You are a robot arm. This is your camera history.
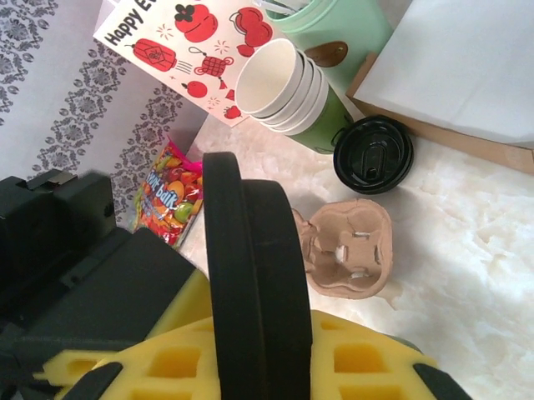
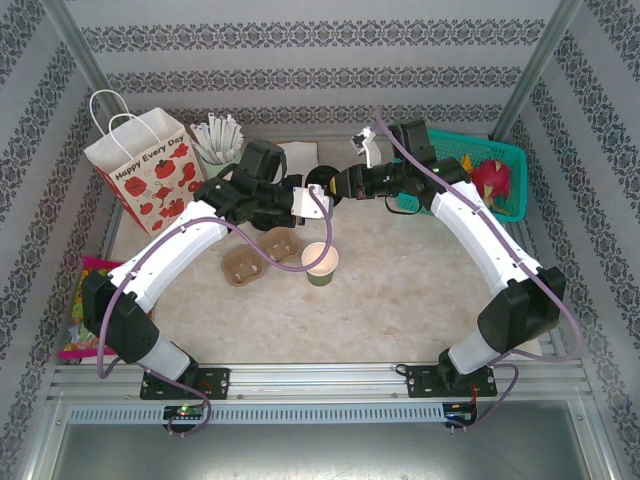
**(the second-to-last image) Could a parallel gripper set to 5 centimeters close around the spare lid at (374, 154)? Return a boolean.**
false

